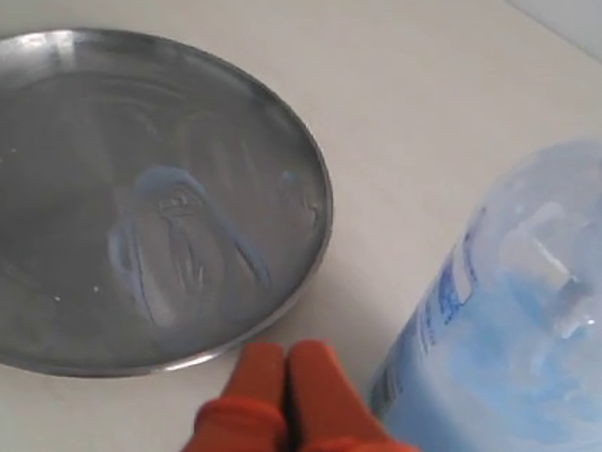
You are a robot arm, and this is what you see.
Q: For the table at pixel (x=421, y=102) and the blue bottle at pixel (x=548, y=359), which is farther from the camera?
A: table
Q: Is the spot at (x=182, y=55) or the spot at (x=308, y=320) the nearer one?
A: spot at (x=308, y=320)
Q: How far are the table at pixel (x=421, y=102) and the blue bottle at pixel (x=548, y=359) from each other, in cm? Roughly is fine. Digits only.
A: 34
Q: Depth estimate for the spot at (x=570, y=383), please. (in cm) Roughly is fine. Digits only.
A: 21
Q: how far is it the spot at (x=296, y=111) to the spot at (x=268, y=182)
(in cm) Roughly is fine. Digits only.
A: 8
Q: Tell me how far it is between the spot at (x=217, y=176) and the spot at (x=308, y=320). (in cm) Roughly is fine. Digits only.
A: 11
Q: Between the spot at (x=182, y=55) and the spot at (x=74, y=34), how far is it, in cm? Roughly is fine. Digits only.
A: 7
